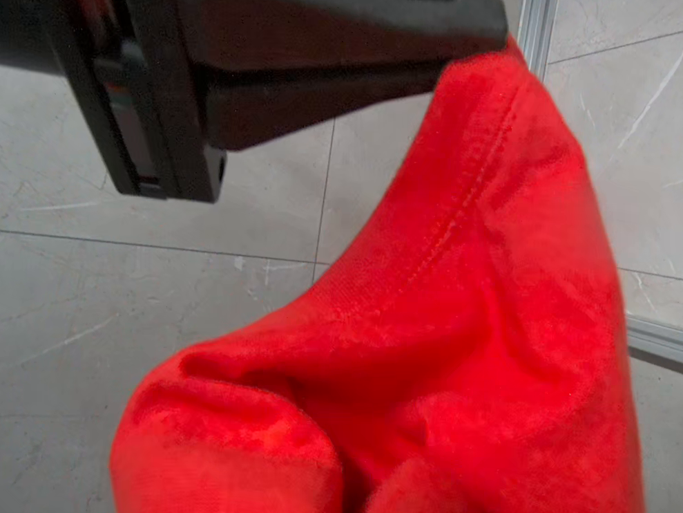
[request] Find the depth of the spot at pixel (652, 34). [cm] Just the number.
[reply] 49.3
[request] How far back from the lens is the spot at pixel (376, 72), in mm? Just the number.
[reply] 117
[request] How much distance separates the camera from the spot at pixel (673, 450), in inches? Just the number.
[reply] 17.2
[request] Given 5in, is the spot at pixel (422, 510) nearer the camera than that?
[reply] yes
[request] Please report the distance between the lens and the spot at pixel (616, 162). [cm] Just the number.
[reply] 52.1
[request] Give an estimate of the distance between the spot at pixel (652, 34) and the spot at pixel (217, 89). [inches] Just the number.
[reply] 23.0
